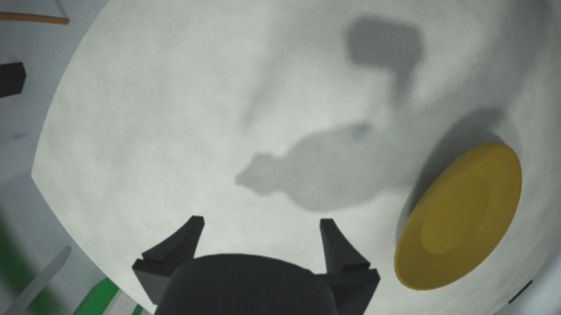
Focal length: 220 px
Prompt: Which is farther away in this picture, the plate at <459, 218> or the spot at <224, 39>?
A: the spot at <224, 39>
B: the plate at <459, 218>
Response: B: the plate at <459, 218>

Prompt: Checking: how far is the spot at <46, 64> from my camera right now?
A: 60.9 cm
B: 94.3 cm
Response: B: 94.3 cm

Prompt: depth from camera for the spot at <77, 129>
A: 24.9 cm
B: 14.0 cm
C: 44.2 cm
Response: B: 14.0 cm

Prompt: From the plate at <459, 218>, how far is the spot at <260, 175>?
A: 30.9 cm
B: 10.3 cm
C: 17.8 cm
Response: C: 17.8 cm

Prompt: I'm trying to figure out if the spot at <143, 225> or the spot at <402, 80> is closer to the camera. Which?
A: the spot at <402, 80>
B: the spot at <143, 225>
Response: A: the spot at <402, 80>

